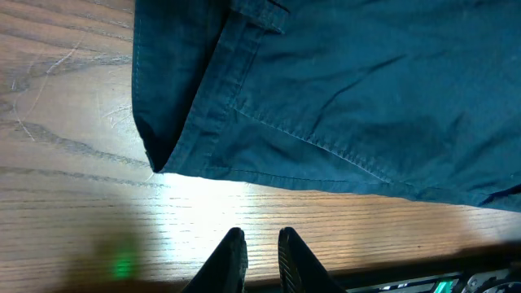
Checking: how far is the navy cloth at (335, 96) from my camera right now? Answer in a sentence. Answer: It's 189 mm away.
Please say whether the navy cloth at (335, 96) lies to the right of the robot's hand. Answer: Yes
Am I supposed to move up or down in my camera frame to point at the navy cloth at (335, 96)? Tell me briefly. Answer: Up in the wrist-cam view.
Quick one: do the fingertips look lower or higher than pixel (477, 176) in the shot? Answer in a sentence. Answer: The fingertips are lower in the shot.
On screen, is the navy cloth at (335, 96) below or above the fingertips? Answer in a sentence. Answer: The navy cloth at (335, 96) appears above the fingertips in the 2D image.
